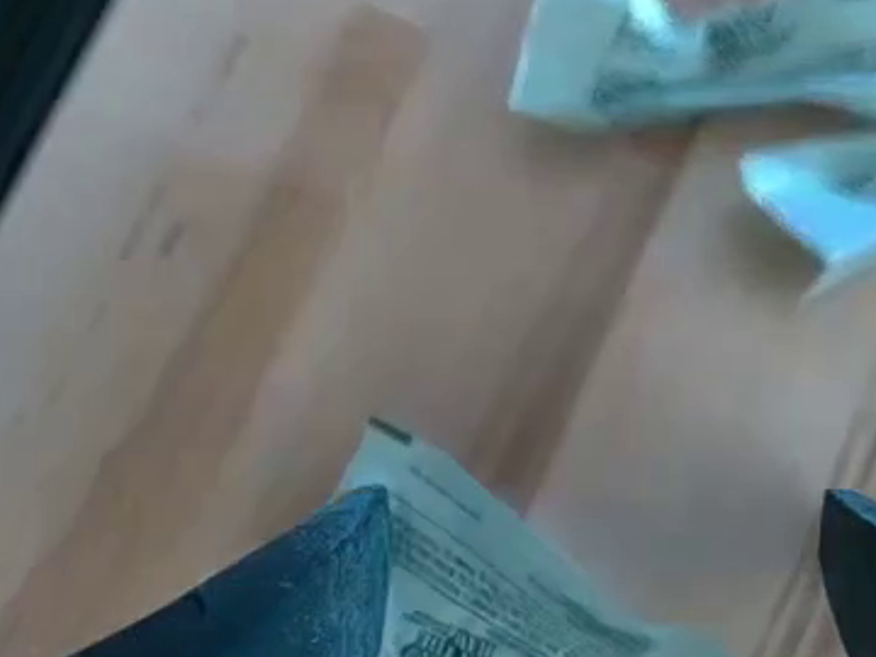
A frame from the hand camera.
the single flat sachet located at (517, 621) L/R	Left
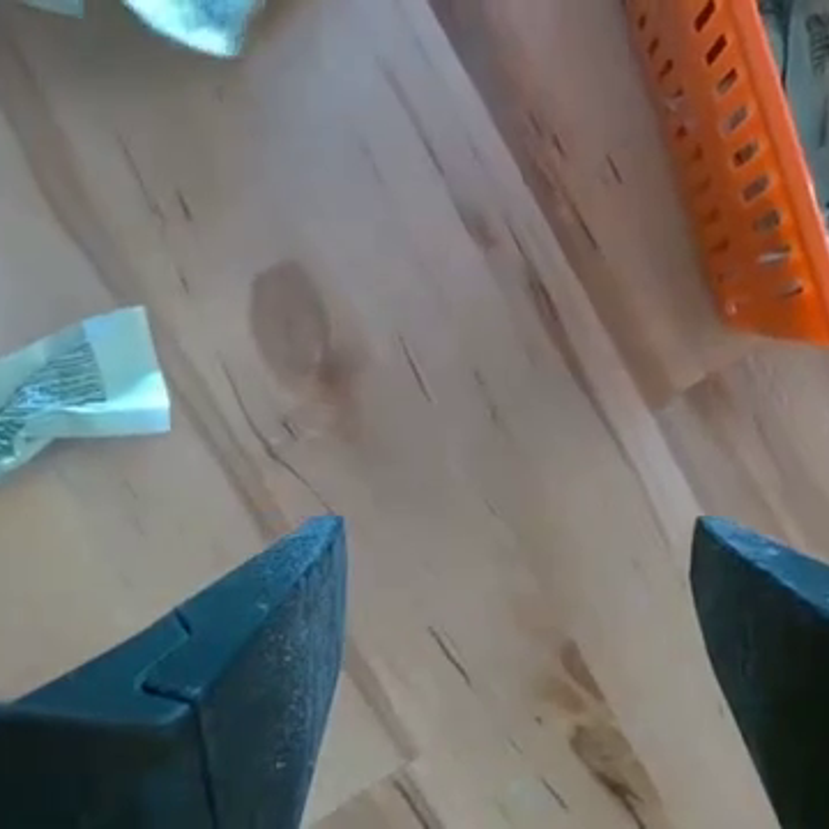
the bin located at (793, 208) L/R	Right
